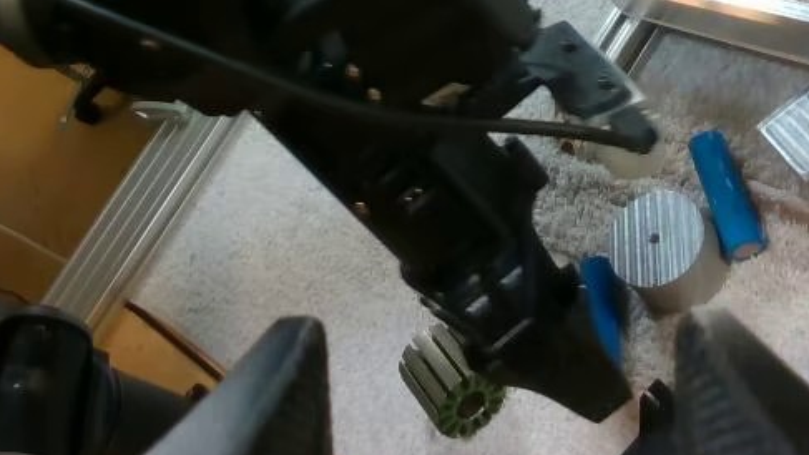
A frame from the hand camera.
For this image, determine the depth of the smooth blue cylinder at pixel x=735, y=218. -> 18.4 in
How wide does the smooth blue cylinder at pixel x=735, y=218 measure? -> 0.8 in
